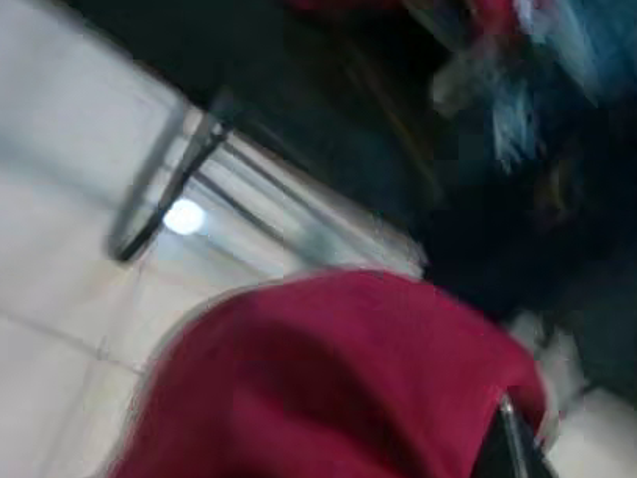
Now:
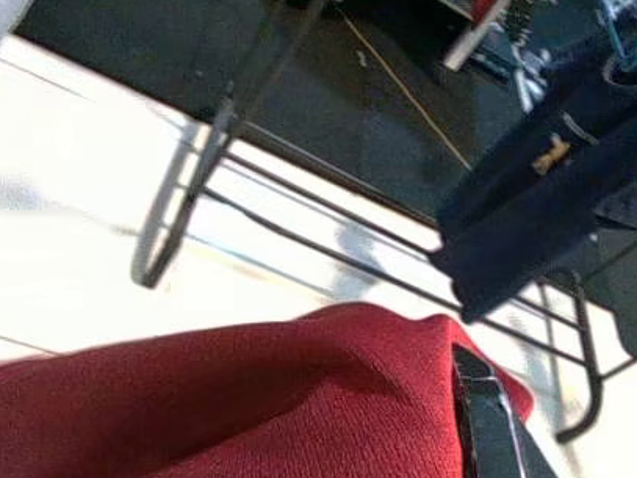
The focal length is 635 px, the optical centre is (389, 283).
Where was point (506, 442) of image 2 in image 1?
on the gripper
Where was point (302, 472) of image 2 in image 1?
on the gripper
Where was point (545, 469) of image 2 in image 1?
on the gripper
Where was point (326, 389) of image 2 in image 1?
on the gripper
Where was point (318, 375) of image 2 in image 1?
on the gripper
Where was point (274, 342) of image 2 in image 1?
on the gripper
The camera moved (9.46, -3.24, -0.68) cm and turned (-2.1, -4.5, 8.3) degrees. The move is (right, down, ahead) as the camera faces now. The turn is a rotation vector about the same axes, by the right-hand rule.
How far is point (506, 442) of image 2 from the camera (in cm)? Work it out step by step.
Match in image 1: it moves with the camera, so can't triangulate
Depth by eye ≈ 7.7 cm
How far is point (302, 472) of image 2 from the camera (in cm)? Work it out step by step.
Match in image 1: it moves with the camera, so can't triangulate
Depth by eye ≈ 6.7 cm
